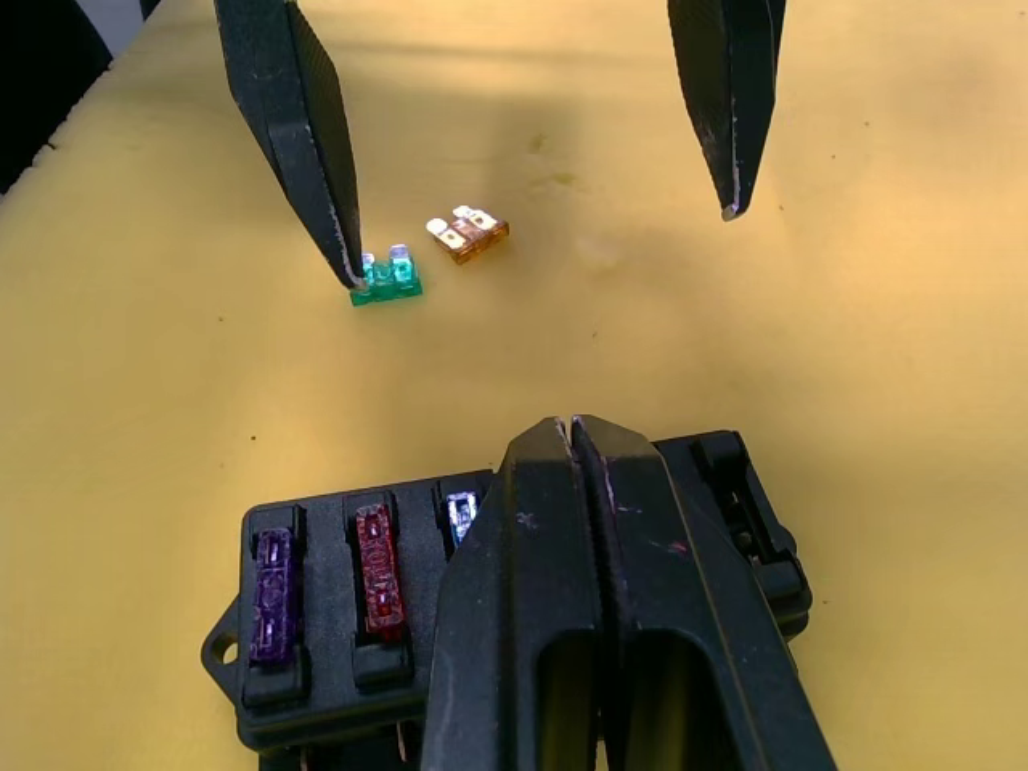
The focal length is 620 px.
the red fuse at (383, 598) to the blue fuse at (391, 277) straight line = 0.09 m
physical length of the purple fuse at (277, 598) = 0.02 m
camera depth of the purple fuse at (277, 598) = 0.09 m
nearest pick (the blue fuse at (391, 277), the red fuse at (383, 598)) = The red fuse
